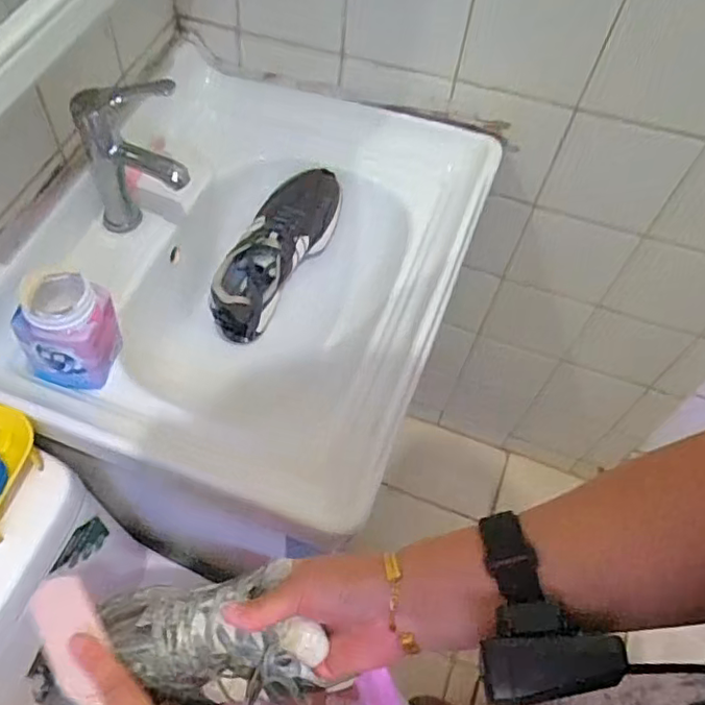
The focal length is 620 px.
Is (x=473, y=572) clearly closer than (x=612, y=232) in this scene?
Yes

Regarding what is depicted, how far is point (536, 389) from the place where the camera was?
1332 mm

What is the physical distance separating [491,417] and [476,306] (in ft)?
1.286

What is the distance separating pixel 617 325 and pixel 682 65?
0.453 m

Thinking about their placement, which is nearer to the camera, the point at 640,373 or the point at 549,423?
the point at 640,373

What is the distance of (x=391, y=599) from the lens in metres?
0.373

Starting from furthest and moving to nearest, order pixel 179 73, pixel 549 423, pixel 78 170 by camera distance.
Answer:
pixel 549 423, pixel 179 73, pixel 78 170

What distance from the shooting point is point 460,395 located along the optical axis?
56.90 inches

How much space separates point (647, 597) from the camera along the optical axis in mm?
342

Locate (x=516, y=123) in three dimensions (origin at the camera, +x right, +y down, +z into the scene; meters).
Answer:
(0.212, -0.302, 0.901)

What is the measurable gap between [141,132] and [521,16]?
1.688ft

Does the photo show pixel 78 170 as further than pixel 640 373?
No

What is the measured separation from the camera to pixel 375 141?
991mm

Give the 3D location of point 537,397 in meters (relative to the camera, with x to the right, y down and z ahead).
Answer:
(0.379, 0.102, 1.361)

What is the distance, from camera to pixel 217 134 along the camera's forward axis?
0.996 m

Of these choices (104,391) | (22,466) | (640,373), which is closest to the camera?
(22,466)

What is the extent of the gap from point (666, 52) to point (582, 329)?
490 millimetres

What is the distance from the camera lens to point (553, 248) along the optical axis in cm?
103.7

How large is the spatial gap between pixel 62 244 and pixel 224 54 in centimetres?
41.3

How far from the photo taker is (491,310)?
1.180 m

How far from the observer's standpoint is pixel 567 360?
1221 mm

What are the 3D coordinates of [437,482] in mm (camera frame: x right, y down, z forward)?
(200, 321, 1526)

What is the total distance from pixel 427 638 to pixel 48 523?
472 mm
